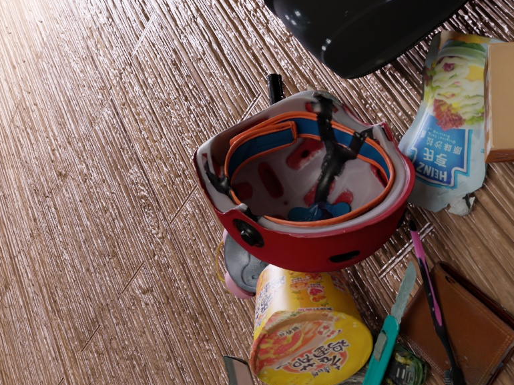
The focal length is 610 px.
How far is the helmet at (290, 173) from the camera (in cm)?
68.2
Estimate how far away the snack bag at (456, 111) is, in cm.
65.2
